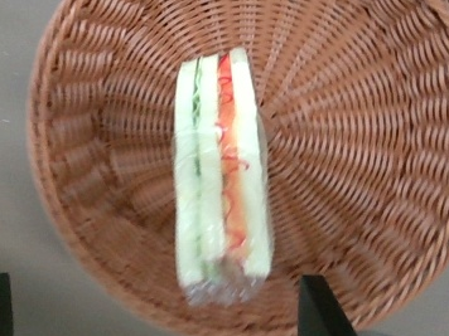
Input: Hey, are your fingertips off to the right of the sandwich?
Output: no
Input: Going by the photo, to move the sandwich to where the basket at x=381, y=69 is, would you go right or left?
Output: right
Input: If the gripper moves 100 mm forward, will its fingertips overshoot the basket at x=381, y=69?
Output: no
Input: To place the sandwich at the basket at x=381, y=69, would a person move it down or up in the picture?
Output: up
Input: After the gripper moves 68 mm in its pointing direction, are the fingertips beyond the point level with the sandwich?
Output: no
